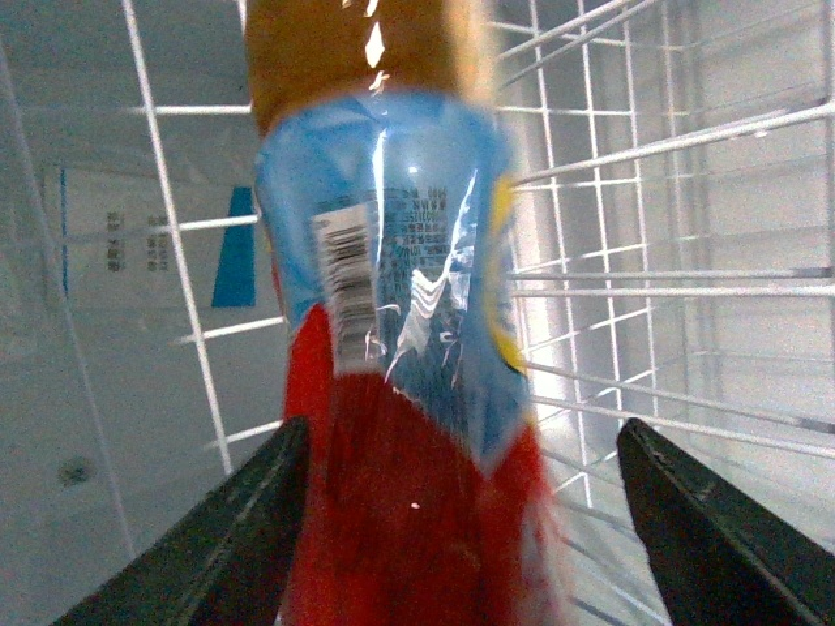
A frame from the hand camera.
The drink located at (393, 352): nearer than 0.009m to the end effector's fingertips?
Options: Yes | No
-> No
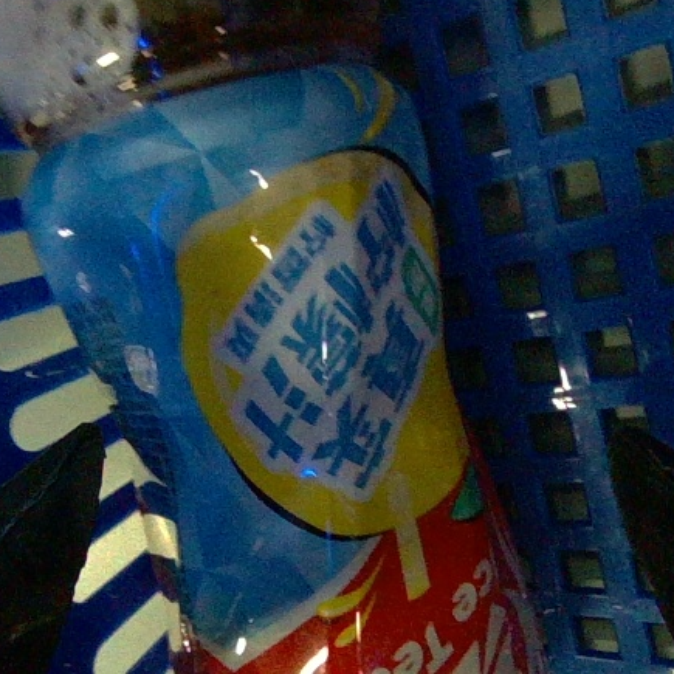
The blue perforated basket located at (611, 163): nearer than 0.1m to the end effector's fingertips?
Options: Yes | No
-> Yes
